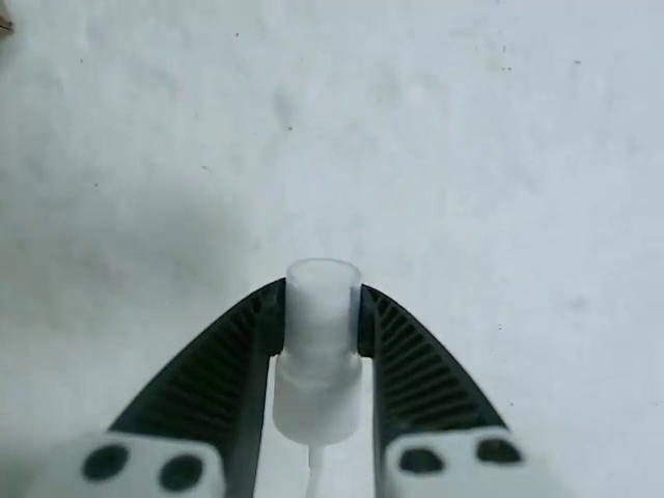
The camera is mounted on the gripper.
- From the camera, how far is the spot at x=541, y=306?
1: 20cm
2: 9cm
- 1
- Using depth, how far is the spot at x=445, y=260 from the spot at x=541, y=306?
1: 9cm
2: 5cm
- 2
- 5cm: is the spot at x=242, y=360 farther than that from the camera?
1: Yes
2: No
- 1
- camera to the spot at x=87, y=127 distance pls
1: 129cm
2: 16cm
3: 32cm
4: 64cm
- 2
